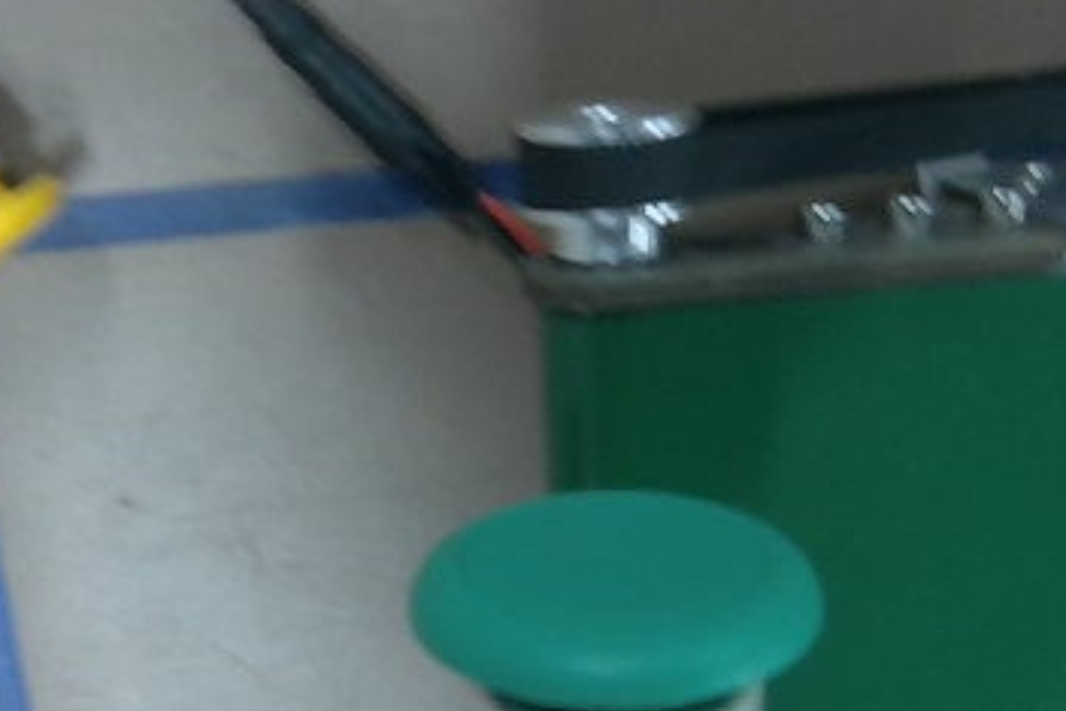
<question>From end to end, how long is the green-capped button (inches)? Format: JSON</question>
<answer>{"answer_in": 1.5}</answer>
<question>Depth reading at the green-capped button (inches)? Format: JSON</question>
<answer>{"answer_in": 5.0}</answer>
